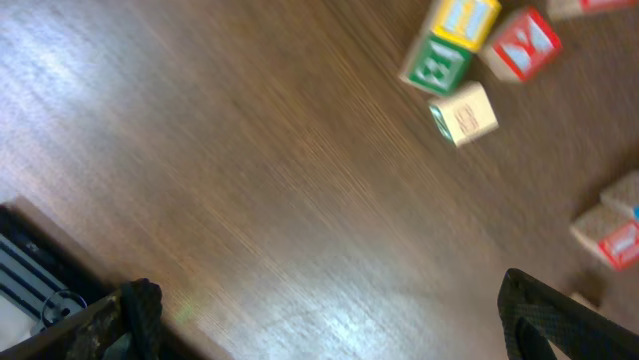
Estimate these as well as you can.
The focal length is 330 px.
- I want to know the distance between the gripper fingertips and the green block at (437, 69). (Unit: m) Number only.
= 0.170
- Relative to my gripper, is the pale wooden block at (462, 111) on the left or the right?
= right
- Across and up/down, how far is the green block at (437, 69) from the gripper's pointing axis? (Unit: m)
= right 0.076, then up 0.045
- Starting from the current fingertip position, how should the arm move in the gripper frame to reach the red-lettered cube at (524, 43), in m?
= right 0.126, then up 0.061, then forward 0.144
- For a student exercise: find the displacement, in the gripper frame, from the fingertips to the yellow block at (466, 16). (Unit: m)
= right 0.089, then up 0.076, then forward 0.148
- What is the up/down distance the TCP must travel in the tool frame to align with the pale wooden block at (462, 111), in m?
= up 0.020
